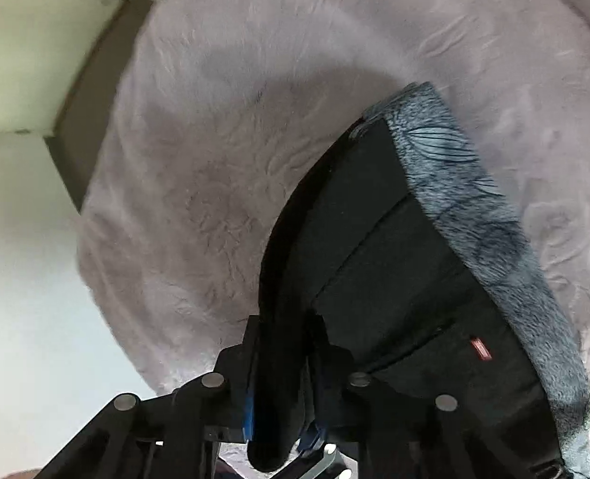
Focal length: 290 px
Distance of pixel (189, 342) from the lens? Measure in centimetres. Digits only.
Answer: 23.8
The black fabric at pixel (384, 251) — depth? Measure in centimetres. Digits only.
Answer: 14.9
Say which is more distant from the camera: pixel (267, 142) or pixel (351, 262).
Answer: pixel (267, 142)
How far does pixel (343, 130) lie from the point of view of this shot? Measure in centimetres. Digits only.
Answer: 15.7
